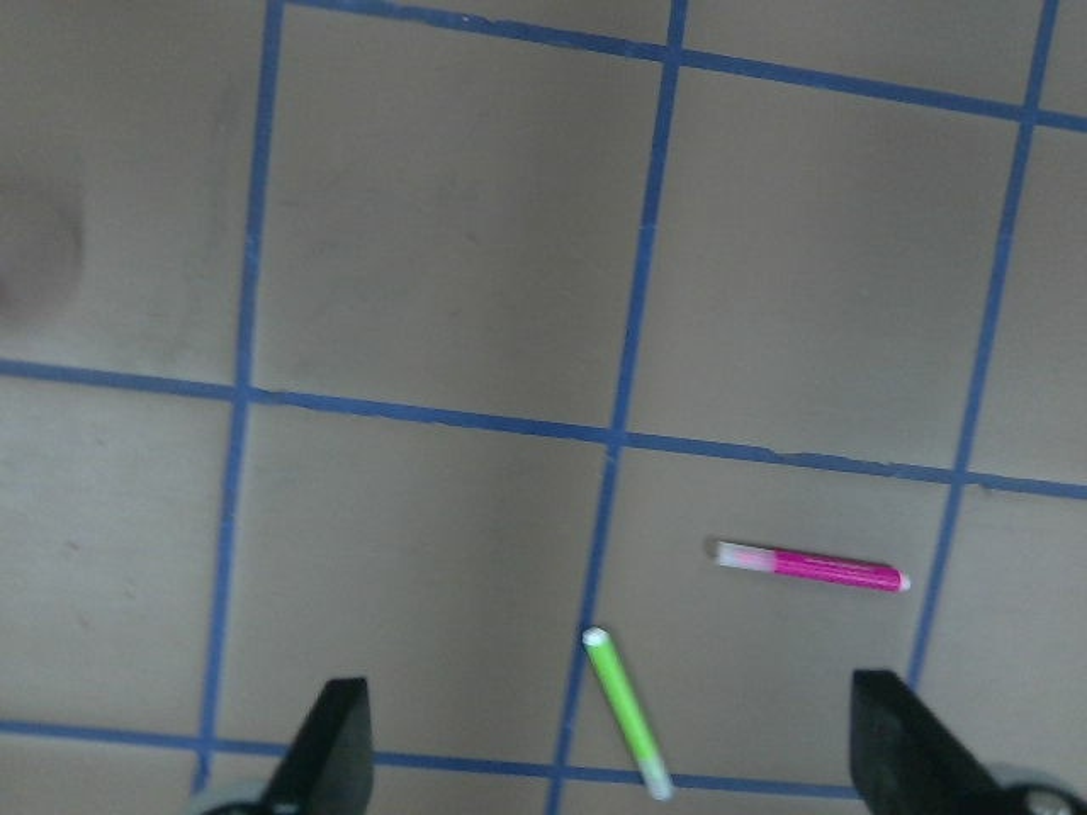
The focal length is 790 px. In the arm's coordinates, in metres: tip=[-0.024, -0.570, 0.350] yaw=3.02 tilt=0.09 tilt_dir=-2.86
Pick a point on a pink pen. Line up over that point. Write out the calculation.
Pink pen: at (741, 556)
Where the gripper would land: (521, 456)
Offset right in the image ≈ 0.145 m
Offset up in the image ≈ -0.071 m
Image right, in the arm's axes = (cos(yaw), sin(yaw)) = (cos(3.02), sin(3.02)) = (-0.993, 0.121)
Image up, in the arm's axes = (-sin(yaw), cos(yaw)) = (-0.121, -0.993)
Move = offset right × image right + offset up × image up = 0.145 × (-0.993, 0.121) + (-0.071) × (-0.121, -0.993) = (-0.135, 0.088) m
New position = tip + move = (-0.024, -0.570) + (-0.135, 0.088) = (-0.159, -0.482) m
Distance to move = √((-0.135)² + 0.088²) = 0.161 m
Lined up before moving (within 0.02 m)? 0.161 ≥ 0.02, so no
